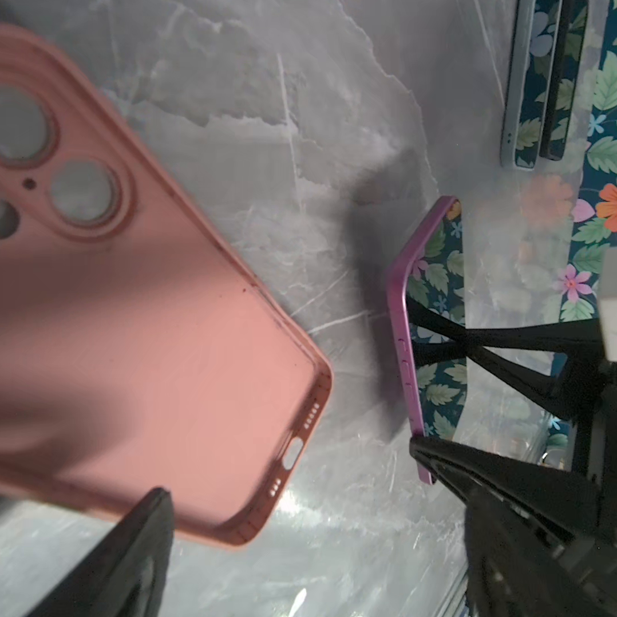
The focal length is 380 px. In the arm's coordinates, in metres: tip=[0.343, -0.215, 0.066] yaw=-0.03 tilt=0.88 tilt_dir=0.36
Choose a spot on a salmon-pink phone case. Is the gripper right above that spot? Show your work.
Salmon-pink phone case: at (33, 329)
Spot straight below the gripper: (197, 431)
Offset right in the image ≈ -0.042 m
Offset up in the image ≈ 0.042 m
Image right, in the arm's axes = (cos(yaw), sin(yaw)) = (cos(-0.03), sin(-0.03)) = (1.000, -0.030)
Image up, in the arm's axes = (-sin(yaw), cos(yaw)) = (0.030, 1.000)
Move = offset right × image right + offset up × image up = -0.042 × (1.000, -0.030) + 0.042 × (0.030, 1.000) = (-0.041, 0.043) m
Target = tip + move = (0.343, -0.215) + (-0.041, 0.043) = (0.302, -0.172) m
Length of the move = √((-0.041)² + 0.043²) = 0.059 m
Lined up (within 0.02 m)? 0.059 ≥ 0.02, so no
